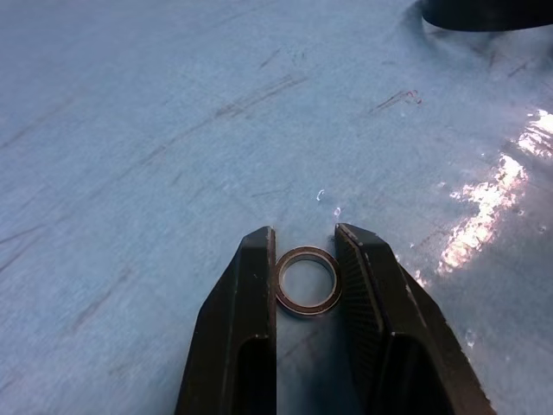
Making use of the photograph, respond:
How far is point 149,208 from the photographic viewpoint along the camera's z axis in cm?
11.6

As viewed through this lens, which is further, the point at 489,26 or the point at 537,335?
the point at 489,26

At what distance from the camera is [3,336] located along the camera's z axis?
93 mm

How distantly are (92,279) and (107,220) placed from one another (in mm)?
21

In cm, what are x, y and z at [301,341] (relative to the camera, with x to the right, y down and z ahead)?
(0.6, 3.4, 8.8)

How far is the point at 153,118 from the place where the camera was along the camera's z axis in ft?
0.466

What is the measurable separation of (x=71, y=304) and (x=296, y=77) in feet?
0.411

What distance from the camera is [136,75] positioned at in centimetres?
16.0

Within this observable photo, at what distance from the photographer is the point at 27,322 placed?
95 millimetres

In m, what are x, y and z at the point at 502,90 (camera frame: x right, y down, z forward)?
(0.096, -0.053, 0.144)

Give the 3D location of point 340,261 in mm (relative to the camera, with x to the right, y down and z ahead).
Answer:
(18, 14, 98)

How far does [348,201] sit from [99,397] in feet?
0.294

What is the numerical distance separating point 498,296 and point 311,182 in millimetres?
65

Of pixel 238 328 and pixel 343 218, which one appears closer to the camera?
pixel 238 328

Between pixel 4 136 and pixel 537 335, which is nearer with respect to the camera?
pixel 537 335

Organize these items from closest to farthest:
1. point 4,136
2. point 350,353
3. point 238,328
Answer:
point 238,328
point 350,353
point 4,136

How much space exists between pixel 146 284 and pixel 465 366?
8.3 centimetres

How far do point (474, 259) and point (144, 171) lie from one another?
0.376ft

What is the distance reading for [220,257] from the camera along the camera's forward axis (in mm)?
104

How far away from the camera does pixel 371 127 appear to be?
134mm

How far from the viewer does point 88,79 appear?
0.530 ft

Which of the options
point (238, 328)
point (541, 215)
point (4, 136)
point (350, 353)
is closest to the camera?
point (238, 328)

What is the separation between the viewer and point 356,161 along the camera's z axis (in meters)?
0.124
